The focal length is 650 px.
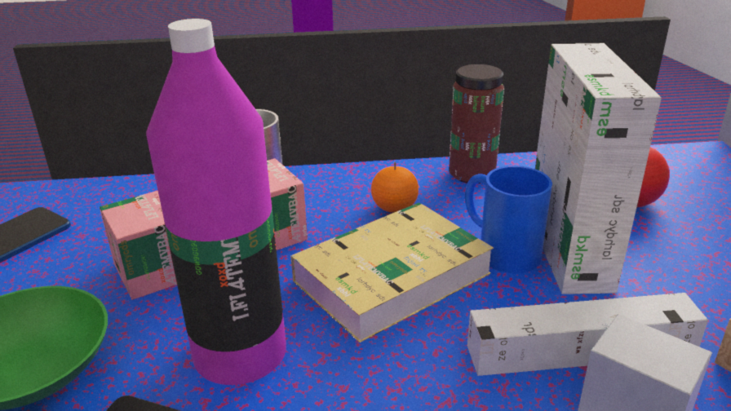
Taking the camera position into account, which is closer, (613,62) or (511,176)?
(613,62)

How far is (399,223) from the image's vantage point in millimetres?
749

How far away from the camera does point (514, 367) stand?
23.19 inches

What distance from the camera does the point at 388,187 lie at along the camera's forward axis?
80.2 centimetres

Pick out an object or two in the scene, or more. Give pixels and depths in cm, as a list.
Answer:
- mug [512, 215]: 68.5 cm
- jar [476, 121]: 84.4 cm
- bottle [217, 212]: 49.5 cm
- book [390, 269]: 67.3 cm

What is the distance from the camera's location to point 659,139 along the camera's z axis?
2.605 meters

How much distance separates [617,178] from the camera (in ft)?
2.025

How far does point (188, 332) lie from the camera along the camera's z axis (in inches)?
22.88

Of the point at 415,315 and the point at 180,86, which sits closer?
the point at 180,86

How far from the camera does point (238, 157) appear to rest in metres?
0.483

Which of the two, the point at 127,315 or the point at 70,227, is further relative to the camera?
the point at 70,227

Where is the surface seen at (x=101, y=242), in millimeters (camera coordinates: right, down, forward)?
(-318, 45, 788)

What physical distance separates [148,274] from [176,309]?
4.9 cm

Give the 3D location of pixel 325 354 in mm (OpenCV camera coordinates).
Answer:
(-38, 141, 618)

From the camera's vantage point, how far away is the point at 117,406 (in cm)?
55.6

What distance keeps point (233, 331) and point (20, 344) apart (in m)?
0.234

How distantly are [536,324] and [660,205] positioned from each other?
0.360 meters

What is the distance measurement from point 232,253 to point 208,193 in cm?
5.7
